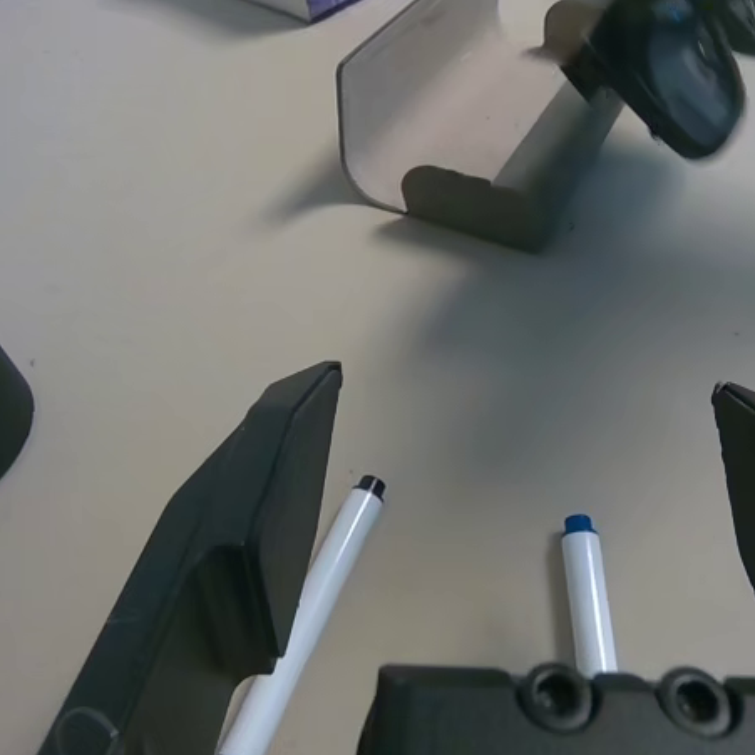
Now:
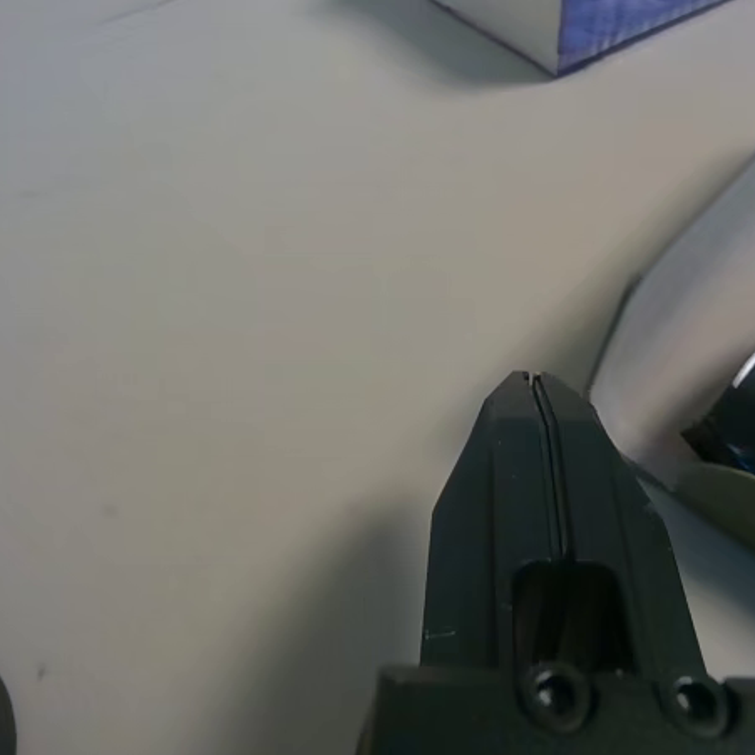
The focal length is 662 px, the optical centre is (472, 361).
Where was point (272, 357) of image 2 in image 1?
[141, 198]
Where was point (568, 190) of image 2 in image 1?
[327, 84]
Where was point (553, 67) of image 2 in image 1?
[307, 17]
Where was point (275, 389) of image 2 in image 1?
[148, 213]
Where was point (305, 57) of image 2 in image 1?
[118, 32]
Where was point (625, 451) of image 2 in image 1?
[375, 198]
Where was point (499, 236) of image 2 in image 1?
[284, 114]
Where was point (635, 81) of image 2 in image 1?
[365, 19]
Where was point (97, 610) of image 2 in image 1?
[57, 337]
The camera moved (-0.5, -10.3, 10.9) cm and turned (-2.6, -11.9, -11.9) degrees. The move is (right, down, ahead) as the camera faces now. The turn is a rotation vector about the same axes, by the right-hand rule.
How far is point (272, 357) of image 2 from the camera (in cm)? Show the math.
Same point in image 1: (141, 198)
Lens distortion: small
With the camera's turn undone = (141, 198) rotated by (2.6, 11.9, 11.9) degrees = (335, 131)
Disparity in y = 131 - 357 = -226 px
Pixels from centre = 131 - 361 = -230 px
Depth = (focal length * move down - pixels from centre * move ahead) / disparity = (662 * (-10.3) - (-230) * 10.9) / (-226) = (-6818.6 - (-2507)) / (-226) = -4311.6 / (-226) = 19.1 cm
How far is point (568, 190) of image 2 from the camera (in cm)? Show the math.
Same point in image 1: (327, 84)
Lens distortion: small
With the camera's turn undone = (327, 84) rotated by (2.6, 11.9, 11.9) degrees = (528, 42)
Disparity in y = 42 - 190 = -148 px
Pixels from centre = 42 - 361 = -319 px
Depth = (focal length * move down - pixels from centre * move ahead) / disparity = (662 * (-10.3) - (-319) * 10.9) / (-148) = (-6818.6 - (-3477.1)) / (-148) = -3341.5 / (-148) = 22.6 cm
